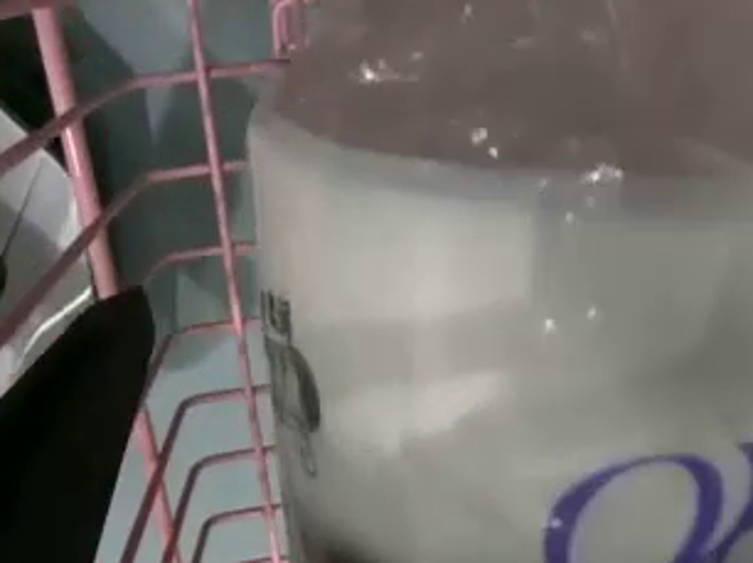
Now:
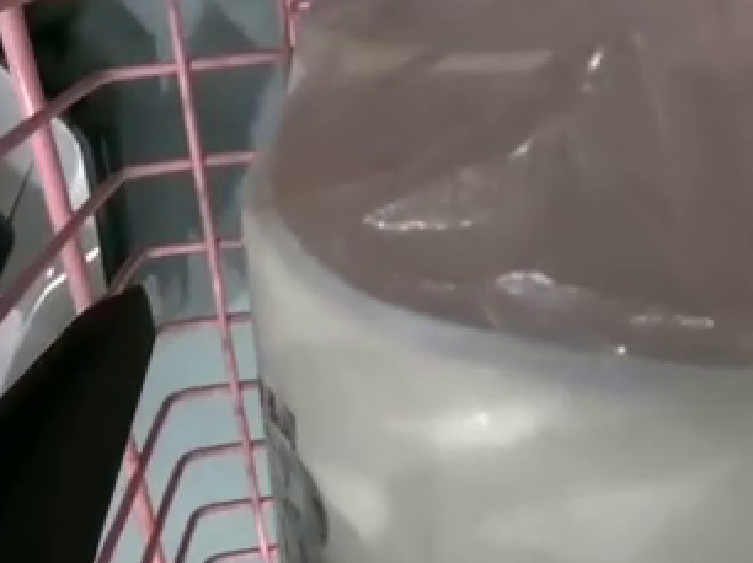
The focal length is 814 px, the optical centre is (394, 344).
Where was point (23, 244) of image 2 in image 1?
[16, 281]
